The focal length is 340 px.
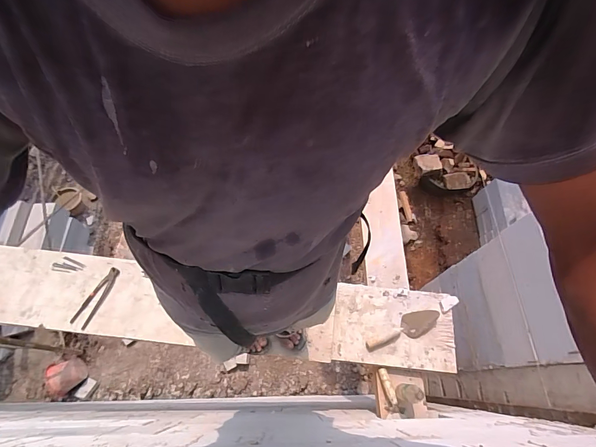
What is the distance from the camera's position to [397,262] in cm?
158.2

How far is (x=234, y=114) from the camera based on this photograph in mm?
191

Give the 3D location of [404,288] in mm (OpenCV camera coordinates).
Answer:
(474, 288, 1502)

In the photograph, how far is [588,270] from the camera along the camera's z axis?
0.282 m

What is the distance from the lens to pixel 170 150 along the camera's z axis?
20.5 cm

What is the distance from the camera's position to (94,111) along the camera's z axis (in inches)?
7.13

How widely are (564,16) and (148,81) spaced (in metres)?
0.218

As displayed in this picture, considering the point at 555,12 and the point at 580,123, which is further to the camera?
the point at 580,123

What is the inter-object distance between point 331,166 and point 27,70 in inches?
6.70

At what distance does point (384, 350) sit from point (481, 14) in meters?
1.358

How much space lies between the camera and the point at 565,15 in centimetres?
17.8

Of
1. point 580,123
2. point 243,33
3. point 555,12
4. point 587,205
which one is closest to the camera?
point 243,33

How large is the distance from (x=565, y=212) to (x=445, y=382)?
6.424 feet

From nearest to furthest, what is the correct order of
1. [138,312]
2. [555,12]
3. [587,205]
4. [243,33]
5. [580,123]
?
[243,33]
[555,12]
[580,123]
[587,205]
[138,312]

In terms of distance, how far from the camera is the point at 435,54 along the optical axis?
0.632ft

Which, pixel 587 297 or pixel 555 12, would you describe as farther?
pixel 587 297

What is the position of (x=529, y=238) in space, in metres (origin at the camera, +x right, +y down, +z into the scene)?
(0.840, 0.053, 1.223)

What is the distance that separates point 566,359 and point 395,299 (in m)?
0.588

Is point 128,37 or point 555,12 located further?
point 555,12

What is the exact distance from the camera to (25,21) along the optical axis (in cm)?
14.6

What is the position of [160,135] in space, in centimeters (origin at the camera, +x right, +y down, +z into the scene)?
(-7.9, -5.1, 19.5)

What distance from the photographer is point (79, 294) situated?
1.438m

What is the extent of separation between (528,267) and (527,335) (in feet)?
0.836
